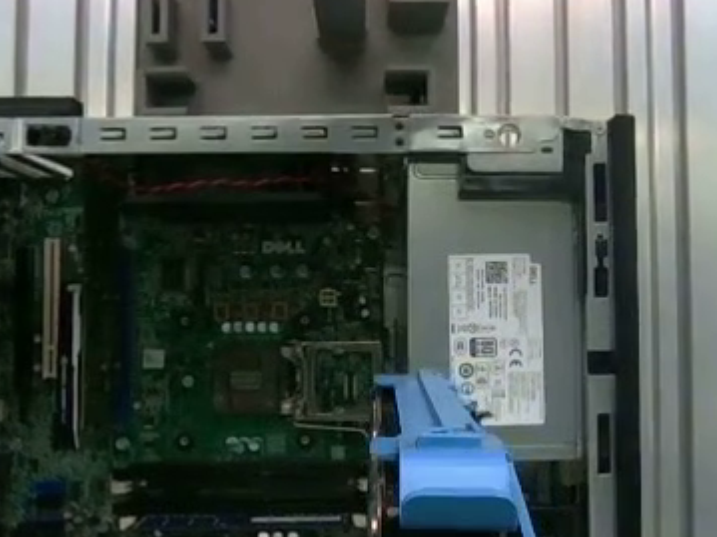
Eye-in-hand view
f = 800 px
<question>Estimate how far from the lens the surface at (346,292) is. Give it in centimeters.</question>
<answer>49.9 centimeters</answer>
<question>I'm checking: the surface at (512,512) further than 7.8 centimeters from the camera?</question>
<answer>yes</answer>
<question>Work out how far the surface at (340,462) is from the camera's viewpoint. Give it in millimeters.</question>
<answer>492 millimeters</answer>
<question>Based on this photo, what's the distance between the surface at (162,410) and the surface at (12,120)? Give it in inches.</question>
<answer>8.4 inches</answer>
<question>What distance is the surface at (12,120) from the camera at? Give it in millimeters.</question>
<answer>351 millimeters</answer>
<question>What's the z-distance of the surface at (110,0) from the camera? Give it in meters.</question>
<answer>0.532 meters</answer>
